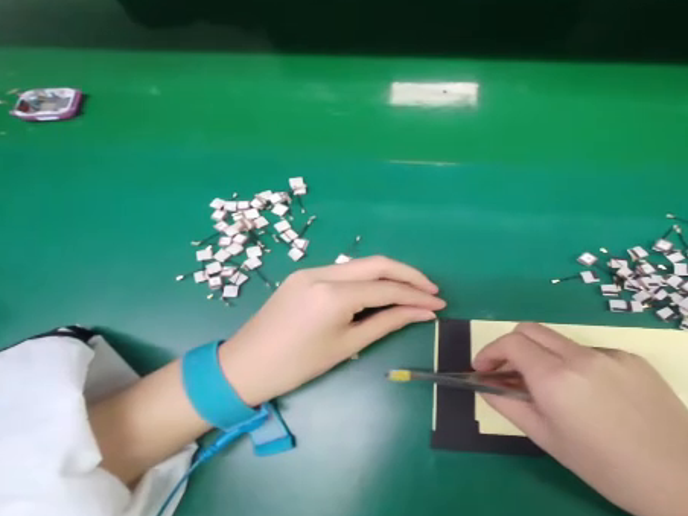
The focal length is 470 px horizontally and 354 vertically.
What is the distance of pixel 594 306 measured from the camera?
26.8 centimetres

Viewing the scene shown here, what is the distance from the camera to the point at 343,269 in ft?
0.797

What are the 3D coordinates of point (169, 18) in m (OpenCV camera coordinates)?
(-0.270, -0.494, 0.709)

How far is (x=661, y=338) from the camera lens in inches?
10.10

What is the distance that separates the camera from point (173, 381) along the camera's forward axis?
24.2 cm

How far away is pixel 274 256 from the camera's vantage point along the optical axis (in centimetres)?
30.6

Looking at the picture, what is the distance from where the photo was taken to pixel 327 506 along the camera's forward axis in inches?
9.68

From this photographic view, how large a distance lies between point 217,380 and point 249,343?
0.025 metres

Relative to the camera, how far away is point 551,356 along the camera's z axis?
210 millimetres

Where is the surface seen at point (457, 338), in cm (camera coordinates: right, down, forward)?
(6.5, 6.0, 27.1)

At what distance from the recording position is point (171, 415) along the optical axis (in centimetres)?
23.5

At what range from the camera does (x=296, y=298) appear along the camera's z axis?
23.0 centimetres

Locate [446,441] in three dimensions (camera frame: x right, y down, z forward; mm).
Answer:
(54, 123, 253)
